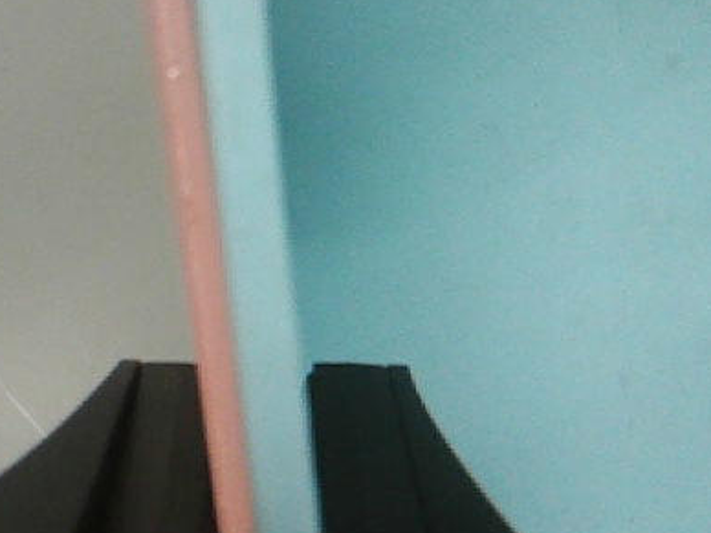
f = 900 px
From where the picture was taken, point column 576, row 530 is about 8.1 inches away.
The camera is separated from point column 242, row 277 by 3.4 inches.
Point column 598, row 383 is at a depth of 8.1 inches.
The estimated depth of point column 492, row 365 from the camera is 8.0 inches.
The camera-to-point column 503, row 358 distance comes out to 8.0 inches.
